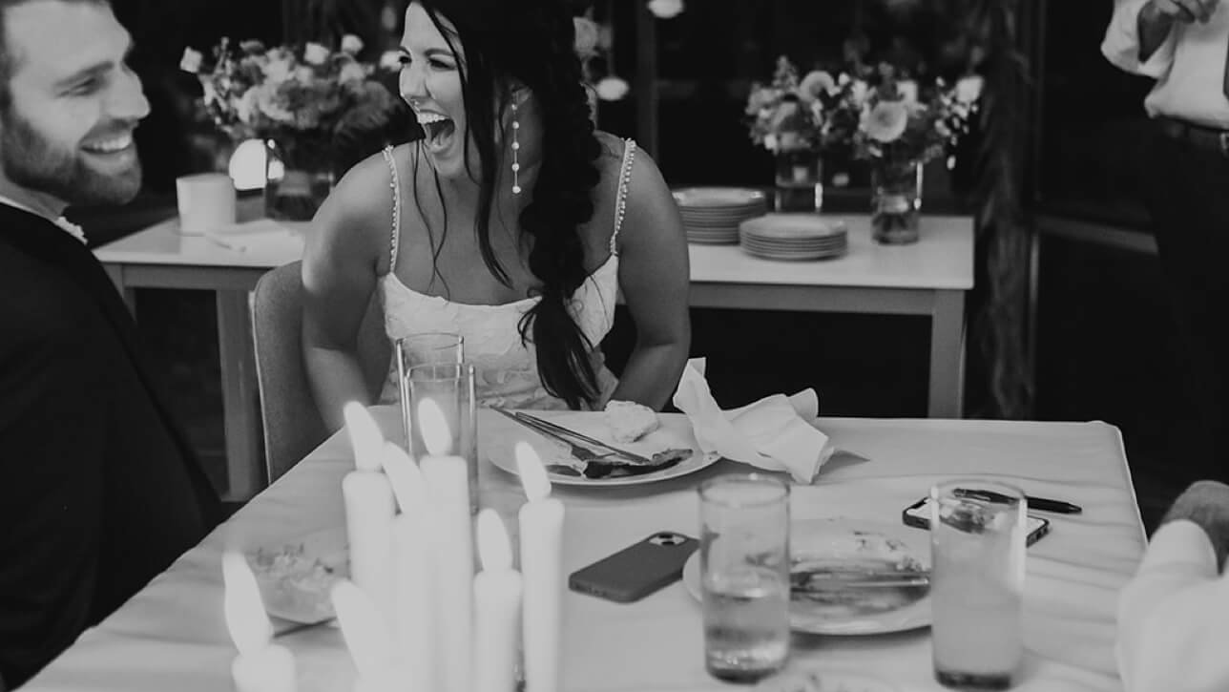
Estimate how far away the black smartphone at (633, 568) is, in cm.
154.2
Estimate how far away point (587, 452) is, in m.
1.954
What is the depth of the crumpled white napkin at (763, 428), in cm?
188.8
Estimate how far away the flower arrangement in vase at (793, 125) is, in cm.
385.0
